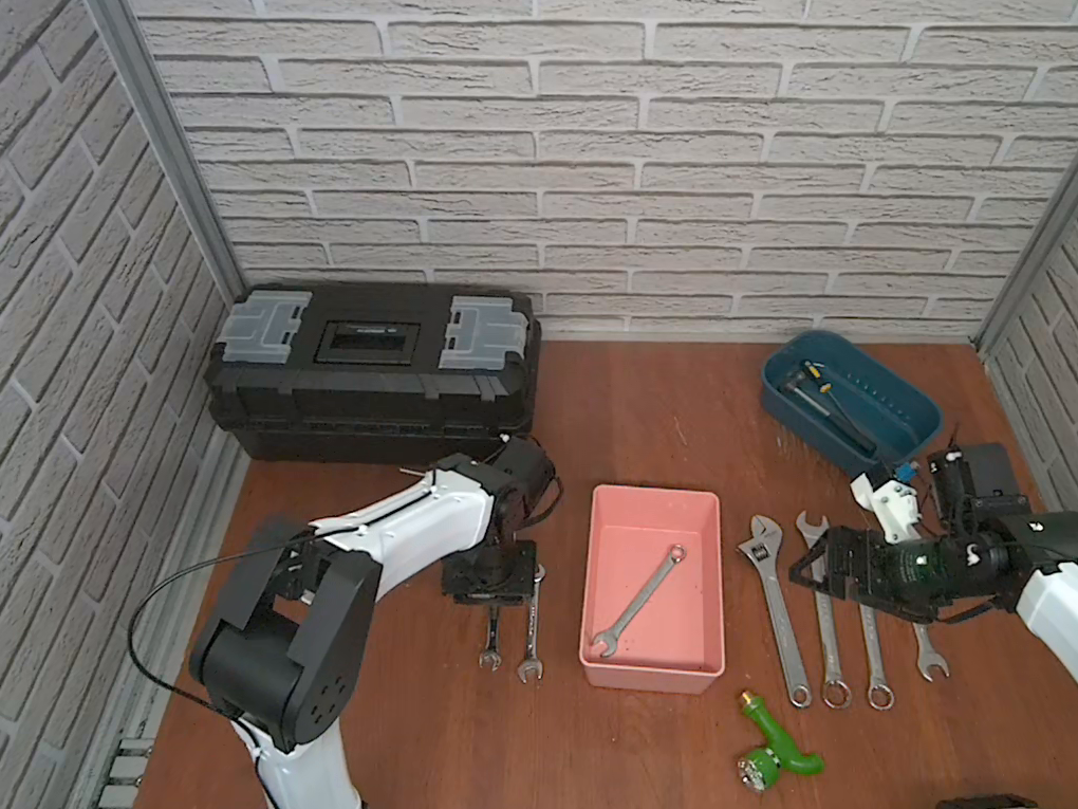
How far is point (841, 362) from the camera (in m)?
1.165
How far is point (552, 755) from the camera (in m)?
0.834
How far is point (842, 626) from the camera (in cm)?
92.8
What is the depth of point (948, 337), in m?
1.270
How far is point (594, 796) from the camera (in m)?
0.808
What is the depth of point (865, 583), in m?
0.699
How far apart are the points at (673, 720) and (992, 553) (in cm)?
42.4
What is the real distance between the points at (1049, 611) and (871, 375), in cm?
61.7
